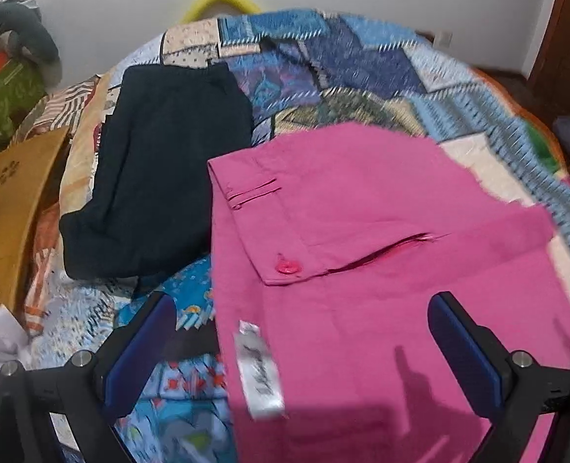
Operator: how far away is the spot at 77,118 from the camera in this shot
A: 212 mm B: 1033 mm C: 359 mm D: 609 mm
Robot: D: 609 mm
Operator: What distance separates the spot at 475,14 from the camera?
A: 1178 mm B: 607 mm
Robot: A: 1178 mm
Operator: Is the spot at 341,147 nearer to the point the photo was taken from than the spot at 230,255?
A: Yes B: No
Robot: B: No
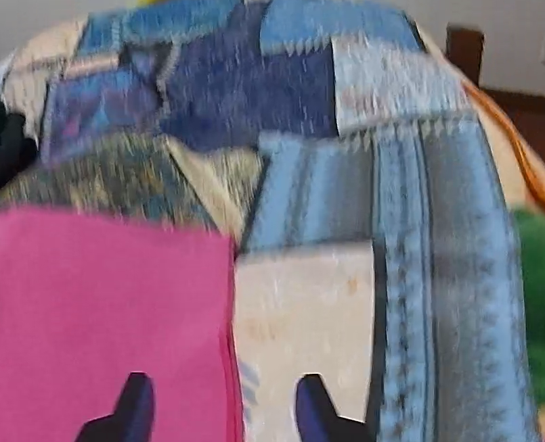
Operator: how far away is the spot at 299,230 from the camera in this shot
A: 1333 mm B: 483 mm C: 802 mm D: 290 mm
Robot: D: 290 mm
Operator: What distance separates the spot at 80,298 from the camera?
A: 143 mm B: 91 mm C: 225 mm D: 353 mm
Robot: C: 225 mm
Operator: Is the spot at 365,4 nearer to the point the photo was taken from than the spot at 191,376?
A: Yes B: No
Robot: B: No
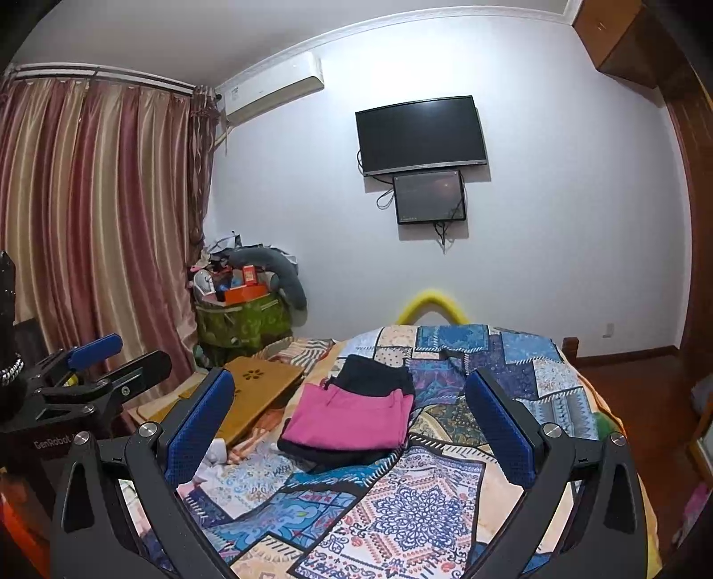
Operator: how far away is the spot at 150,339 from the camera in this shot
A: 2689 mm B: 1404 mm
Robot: B: 1404 mm
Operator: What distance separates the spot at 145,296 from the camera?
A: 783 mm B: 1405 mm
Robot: B: 1405 mm
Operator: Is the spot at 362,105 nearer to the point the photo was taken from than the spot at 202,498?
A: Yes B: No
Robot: B: No
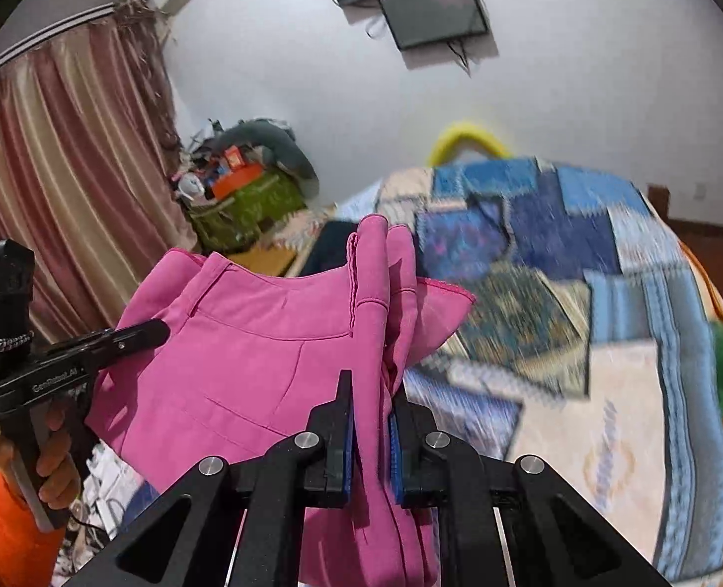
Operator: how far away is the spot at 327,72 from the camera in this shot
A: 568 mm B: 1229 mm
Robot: B: 1229 mm
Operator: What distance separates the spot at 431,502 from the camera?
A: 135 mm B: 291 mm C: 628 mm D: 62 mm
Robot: D: 62 mm
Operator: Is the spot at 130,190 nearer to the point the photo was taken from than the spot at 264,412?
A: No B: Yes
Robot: A: No
